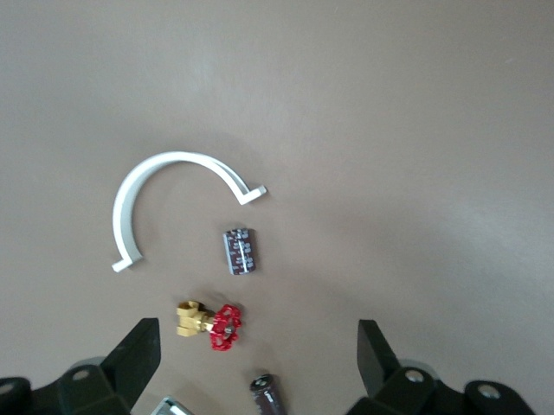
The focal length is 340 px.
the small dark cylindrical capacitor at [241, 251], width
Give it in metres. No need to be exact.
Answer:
0.03 m
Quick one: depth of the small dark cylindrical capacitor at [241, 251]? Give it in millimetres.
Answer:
363 mm
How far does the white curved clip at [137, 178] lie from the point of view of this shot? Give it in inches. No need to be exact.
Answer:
15 in
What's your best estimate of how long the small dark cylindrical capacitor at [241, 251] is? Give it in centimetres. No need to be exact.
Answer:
5 cm
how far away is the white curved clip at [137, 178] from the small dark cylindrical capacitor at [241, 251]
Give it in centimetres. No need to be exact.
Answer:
14 cm
